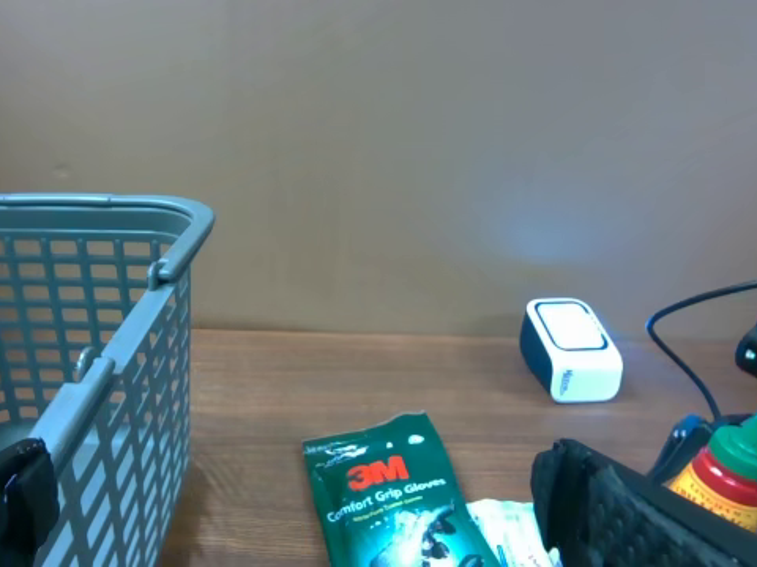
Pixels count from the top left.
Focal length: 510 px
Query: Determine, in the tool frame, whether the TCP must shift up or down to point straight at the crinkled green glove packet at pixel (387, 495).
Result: down
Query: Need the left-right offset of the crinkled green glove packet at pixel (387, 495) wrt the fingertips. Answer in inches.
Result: 3.0 inches right
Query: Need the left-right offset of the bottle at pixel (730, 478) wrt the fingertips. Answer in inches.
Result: 11.6 inches right
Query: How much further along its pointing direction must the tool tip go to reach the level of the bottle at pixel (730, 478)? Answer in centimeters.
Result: 18.5 centimeters
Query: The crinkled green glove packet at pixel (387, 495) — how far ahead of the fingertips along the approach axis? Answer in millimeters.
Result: 260 millimeters
